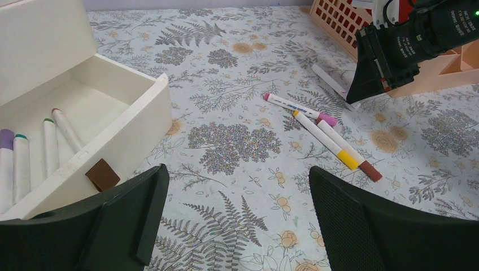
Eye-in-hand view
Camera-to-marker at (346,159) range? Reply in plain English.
Estimated at 0.342 metres.

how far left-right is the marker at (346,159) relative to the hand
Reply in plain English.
Something like 0.152 metres to the right.

